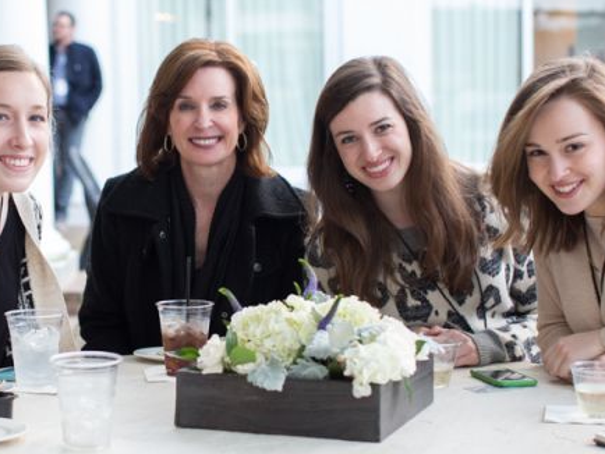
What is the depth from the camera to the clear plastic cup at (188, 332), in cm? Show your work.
Edge pixels: (174, 299), (174, 374)
Physical size across the line of sight ≈ 15.2 cm
Apparent size = 374 - 299 = 75 px
Focal length ≈ 1230 px
Distance from the camera = focal length × physical size / apparent size = 1230 × 15.2 / 75 = 249.3 cm
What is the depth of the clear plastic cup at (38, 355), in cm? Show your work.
Edge pixels: (34, 309), (34, 391)
Physical size across the line of sight ≈ 16.3 cm
Apparent size = 391 - 309 = 82 px
Distance from the camera = focal length × physical size / apparent size = 1230 × 16.3 / 82 = 244.5 cm
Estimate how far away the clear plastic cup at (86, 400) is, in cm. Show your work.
Edge pixels: (86, 351), (86, 449)
Physical size across the line of sight ≈ 15.3 cm
Apparent size = 449 - 351 = 98 px
Distance from the camera = focal length × physical size / apparent size = 1230 × 15.3 / 98 = 192.0 cm
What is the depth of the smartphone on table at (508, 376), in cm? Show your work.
Edge pixels: (473, 378), (534, 378)
Physical size across the line of sight ≈ 11.9 cm
Apparent size = 534 - 473 = 61 px
Distance from the camera = focal length × physical size / apparent size = 1230 × 11.9 / 61 = 240.0 cm
